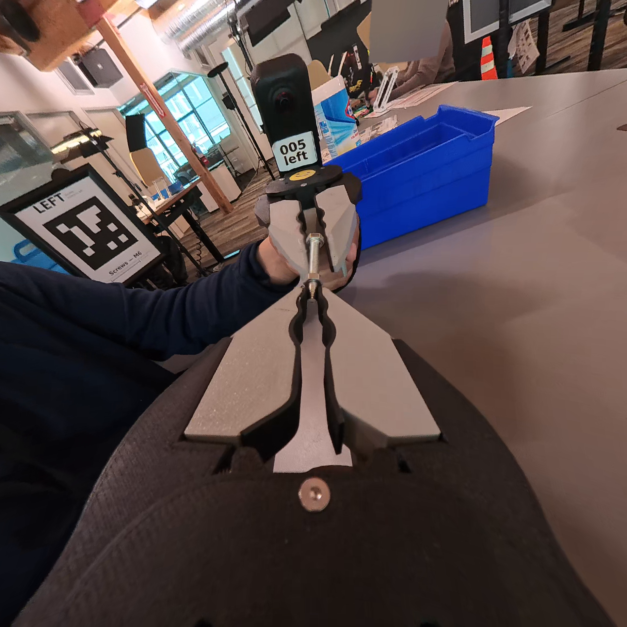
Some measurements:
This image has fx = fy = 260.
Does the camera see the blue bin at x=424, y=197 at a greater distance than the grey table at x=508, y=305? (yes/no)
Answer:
yes
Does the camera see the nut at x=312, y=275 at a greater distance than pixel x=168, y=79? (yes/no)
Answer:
no
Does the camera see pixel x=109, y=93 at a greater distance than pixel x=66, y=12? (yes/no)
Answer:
yes
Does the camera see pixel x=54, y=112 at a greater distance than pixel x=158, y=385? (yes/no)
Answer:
yes
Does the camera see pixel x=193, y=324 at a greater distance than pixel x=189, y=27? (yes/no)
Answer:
no
